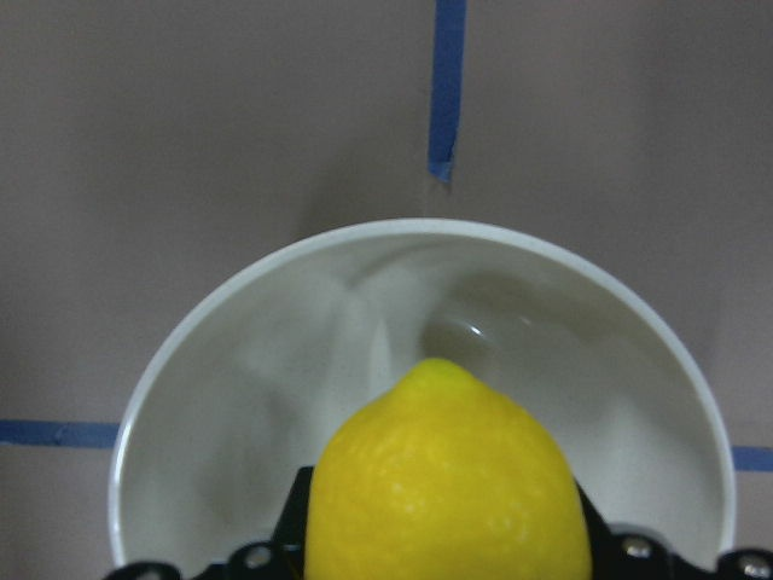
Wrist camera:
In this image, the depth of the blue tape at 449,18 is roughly seven inches.
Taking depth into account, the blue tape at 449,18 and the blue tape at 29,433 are eight inches apart.
